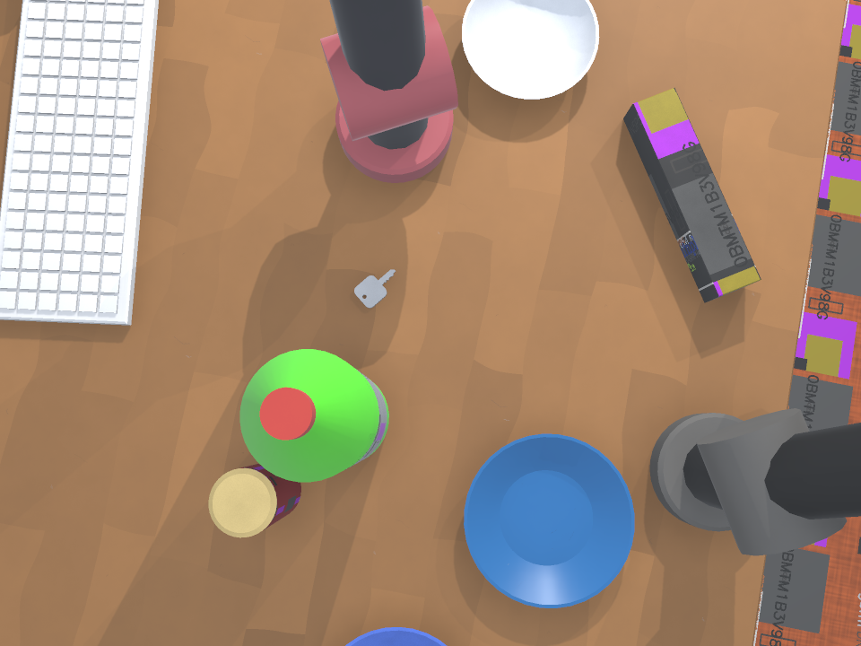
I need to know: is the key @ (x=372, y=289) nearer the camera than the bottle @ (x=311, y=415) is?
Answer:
No.
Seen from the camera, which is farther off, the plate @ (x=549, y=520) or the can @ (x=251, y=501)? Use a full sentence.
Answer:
As for the plate @ (x=549, y=520) and the can @ (x=251, y=501), the farther away is the plate.
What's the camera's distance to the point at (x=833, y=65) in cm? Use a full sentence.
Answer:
In camera coordinates, the point at (x=833, y=65) has a depth of 82.9 cm.
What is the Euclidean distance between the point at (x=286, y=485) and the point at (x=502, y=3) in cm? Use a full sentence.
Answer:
The direct distance between the point at (x=286, y=485) and the point at (x=502, y=3) works out to 50.5 cm.
